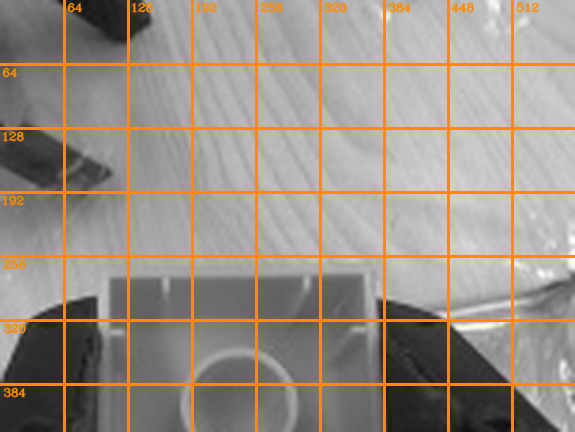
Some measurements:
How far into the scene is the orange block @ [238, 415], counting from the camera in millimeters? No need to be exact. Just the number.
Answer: 104
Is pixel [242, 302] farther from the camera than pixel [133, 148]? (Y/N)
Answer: N
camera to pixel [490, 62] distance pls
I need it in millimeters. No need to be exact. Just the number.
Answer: 365
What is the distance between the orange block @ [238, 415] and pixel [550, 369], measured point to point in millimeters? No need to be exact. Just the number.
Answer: 224
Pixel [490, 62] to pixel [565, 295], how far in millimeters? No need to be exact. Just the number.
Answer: 106
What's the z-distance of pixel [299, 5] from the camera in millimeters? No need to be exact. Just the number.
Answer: 372
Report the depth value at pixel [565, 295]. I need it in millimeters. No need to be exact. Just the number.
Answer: 318
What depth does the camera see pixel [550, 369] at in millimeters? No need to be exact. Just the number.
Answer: 303
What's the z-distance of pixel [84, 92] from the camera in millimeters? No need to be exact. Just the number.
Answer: 345
